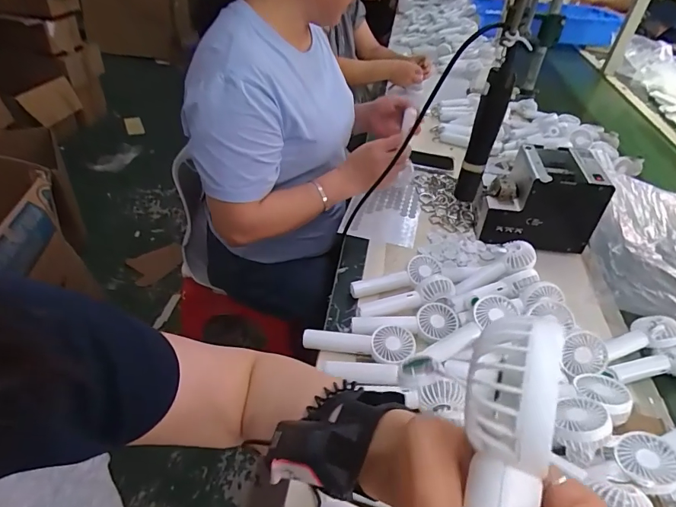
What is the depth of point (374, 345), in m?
0.54
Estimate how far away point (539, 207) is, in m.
0.70
